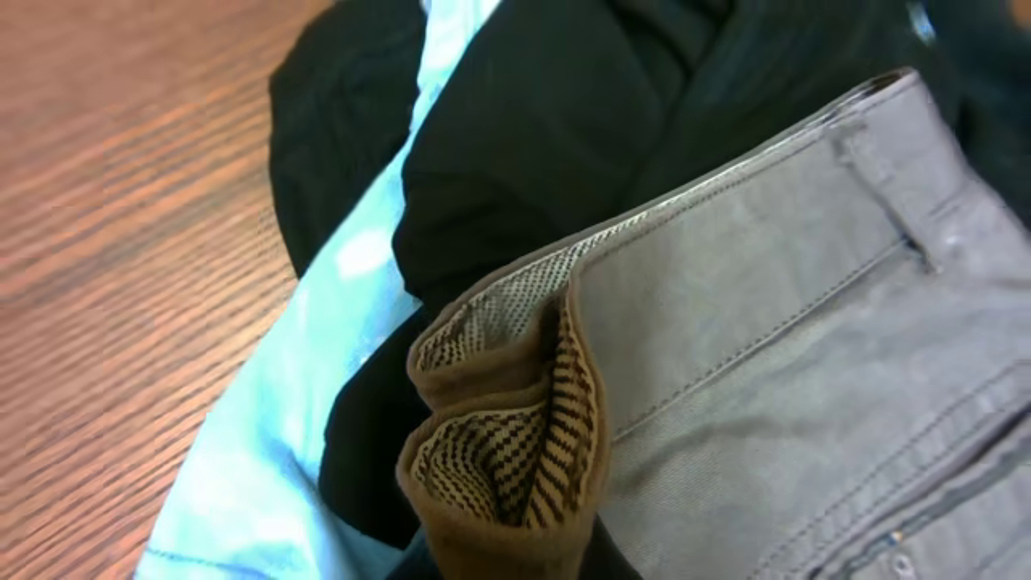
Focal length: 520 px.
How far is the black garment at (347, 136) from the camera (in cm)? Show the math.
Real size ≈ 4.0 cm
Endpoints: (272, 127), (402, 144)
Size in pixels = √((402 − 272)² + (144 − 127)²) = 131 px
Distance = focal length × real size ÷ size in pixels = 520 × 4.0 ÷ 131 = 15.9 cm
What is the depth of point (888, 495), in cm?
14.7
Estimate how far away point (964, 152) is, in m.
0.17
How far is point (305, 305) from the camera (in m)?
0.15
